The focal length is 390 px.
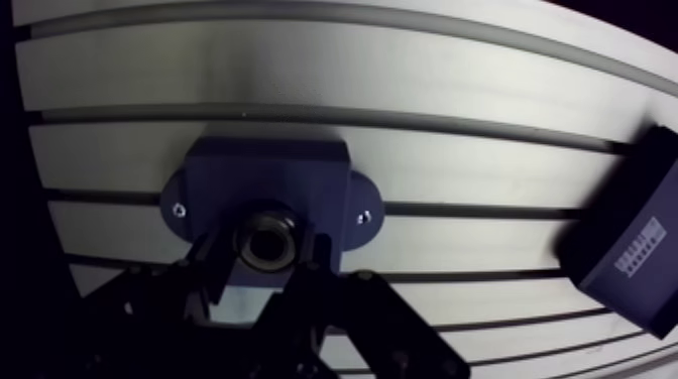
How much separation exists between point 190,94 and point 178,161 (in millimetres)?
38

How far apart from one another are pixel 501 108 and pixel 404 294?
13.2cm

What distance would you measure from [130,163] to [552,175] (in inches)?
9.56

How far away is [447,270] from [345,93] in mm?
129

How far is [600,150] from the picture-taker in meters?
0.20

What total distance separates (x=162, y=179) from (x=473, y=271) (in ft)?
0.67

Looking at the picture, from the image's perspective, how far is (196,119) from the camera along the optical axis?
18.4 cm

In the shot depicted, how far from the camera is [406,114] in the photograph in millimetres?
193

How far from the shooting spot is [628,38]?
0.541ft

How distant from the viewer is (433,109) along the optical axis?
0.605 feet

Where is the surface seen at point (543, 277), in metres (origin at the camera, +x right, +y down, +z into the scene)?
(0.152, 0.057, 0.249)

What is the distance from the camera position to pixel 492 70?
0.574 feet

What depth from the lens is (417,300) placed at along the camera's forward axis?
24.8 cm

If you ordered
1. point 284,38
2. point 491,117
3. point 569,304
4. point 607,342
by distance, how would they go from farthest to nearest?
point 607,342 → point 569,304 → point 491,117 → point 284,38

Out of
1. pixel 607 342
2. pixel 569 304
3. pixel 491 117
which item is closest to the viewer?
pixel 491 117

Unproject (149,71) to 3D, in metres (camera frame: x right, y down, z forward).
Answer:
(-0.090, -0.063, 0.166)

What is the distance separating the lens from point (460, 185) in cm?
20.7

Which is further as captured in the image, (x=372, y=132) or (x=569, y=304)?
(x=569, y=304)

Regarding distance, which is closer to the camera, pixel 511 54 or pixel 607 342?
pixel 511 54

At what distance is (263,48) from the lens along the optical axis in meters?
0.17

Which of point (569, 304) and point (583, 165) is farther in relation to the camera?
point (569, 304)

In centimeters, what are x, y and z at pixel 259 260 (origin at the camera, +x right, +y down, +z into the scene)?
(-3.5, 2.9, 17.9)

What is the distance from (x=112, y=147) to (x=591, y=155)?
0.922 ft
